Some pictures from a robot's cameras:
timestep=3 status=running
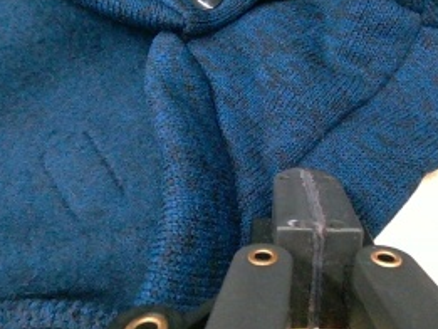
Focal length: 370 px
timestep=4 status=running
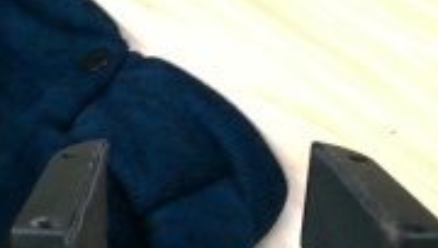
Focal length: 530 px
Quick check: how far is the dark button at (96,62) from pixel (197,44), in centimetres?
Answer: Around 4.7 centimeters
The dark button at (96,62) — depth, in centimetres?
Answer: Around 19.3 centimeters
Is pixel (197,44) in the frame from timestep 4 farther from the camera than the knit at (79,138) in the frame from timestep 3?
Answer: Yes
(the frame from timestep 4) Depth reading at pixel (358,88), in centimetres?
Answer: Around 21.3 centimeters
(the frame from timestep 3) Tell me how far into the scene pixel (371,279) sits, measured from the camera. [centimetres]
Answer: Around 6.3 centimeters
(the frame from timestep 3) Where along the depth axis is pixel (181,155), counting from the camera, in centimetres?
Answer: Around 11.3 centimeters
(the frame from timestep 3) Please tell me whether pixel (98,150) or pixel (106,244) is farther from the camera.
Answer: Pixel (98,150)
